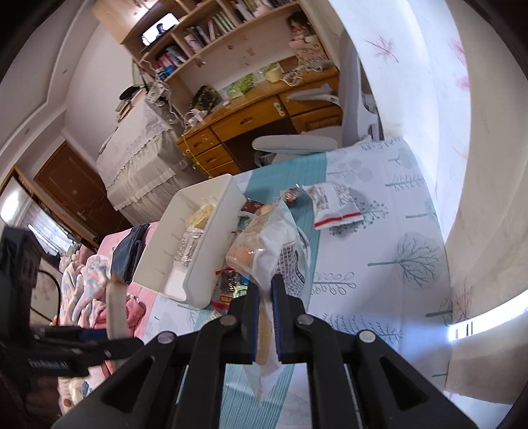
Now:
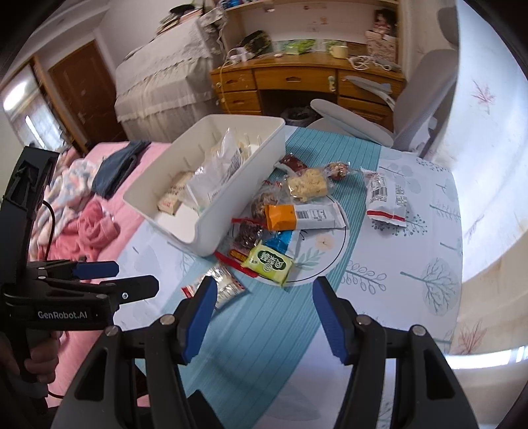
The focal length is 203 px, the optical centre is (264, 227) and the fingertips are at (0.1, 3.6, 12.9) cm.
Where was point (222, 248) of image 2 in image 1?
[214, 297]
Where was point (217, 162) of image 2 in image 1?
[195, 229]
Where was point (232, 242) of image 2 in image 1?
[219, 290]
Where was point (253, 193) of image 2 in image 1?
[227, 246]
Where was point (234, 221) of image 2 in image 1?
[217, 273]
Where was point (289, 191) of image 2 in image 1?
[251, 233]
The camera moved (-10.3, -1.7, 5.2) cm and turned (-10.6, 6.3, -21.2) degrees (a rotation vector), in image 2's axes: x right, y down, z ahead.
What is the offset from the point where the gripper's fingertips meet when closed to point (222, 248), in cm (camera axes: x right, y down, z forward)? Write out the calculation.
In image 1: (214, 297)
Lens distortion: too large to triangulate
Depth: about 33.0 cm
Right of the camera: about -7.1 cm
Down from the camera: about 3.4 cm
From the fingertips = (right, down, depth) - fingertips = (-7.1, 3.4, 33.0) - (0.1, 3.6, 12.9) = (-7.2, -0.2, 20.1) cm
Between the fingers? no
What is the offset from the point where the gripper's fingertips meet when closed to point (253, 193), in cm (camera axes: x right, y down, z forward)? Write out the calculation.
In image 1: (227, 246)
Lens distortion: small
Without the rotation = (227, 246) rotated by (10.6, -6.3, 21.2) degrees = (206, 190)
Parallax in x = 206 - 253 = -47 px
Pixels from centre = 206 - 264 = -58 px
Depth = (focal length * move right - pixels from centre * move ahead) / parallax = (203 * (-10.3) - (-58) * 5.2) / (-47) = (-2090.9 - (-301.6)) / (-47) = -1789.3 / (-47) = 38.1 cm
Right of the camera = (x - centre x) * depth / focal length = (253 - 264) * 38.1 / 203 = -2.1 cm
Down from the camera = (y - centre y) * depth / focal length = (193 - 227) * 38.1 / 203 = -6.4 cm
From the fingertips = (right, down, depth) - fingertips = (-2.1, -6.4, 38.1) - (0.1, 3.6, 12.9) = (-2.2, -10.0, 25.2) cm
Between the fingers? no
